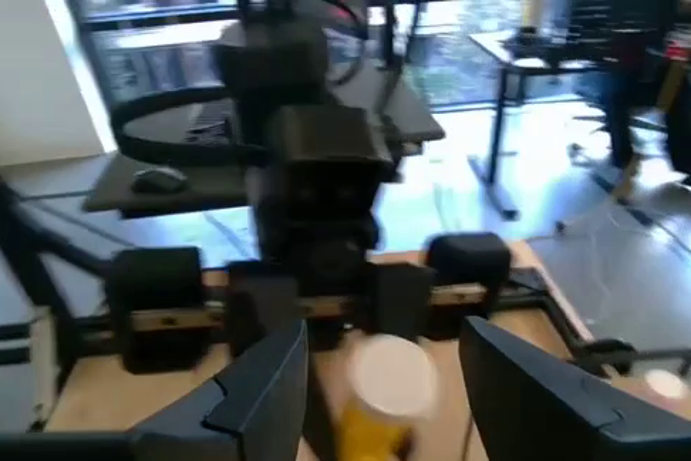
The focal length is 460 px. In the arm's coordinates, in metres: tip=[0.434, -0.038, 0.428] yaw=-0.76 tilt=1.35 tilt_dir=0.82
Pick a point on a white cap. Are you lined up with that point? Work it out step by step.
White cap: pixel (393, 379)
Going straight down, the gripper lands at: (392, 423)
Offset right in the picture ≈ 0.002 m
Offset up in the picture ≈ 0.014 m
Picture right, in the arm's axes = (cos(yaw), sin(yaw)) = (cos(-0.76), sin(-0.76)) = (0.725, -0.689)
Picture up, in the arm's axes = (-sin(yaw), cos(yaw)) = (0.689, 0.725)
Move = offset right × picture right + offset up × picture up = 0.002 × (0.725, -0.689) + 0.014 × (0.689, 0.725) = (0.011, 0.009) m
New position = tip + move = (0.434, -0.038) + (0.011, 0.009) = (0.445, -0.029) m
Distance to move = √(0.011² + 0.009²) = 0.014 m
Lined up (within 0.02 m)? 0.014 < 0.02, so yes
